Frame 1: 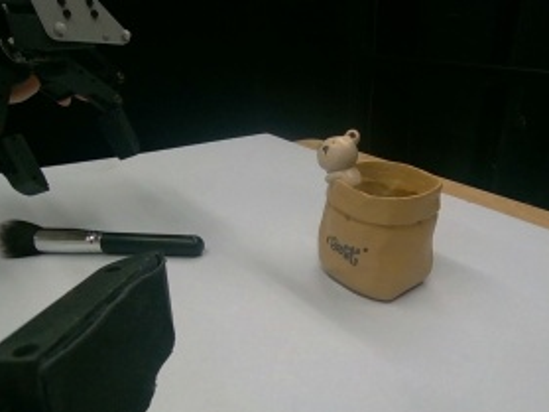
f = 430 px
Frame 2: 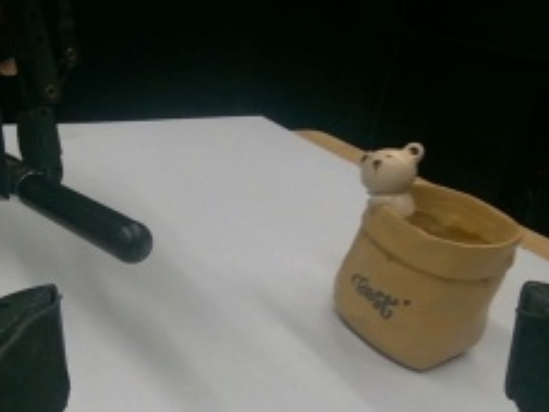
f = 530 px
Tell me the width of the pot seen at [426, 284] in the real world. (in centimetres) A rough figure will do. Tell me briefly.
That'd be about 7 centimeters.
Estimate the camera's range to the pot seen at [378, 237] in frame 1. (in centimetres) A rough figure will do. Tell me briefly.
27 centimeters, roughly.
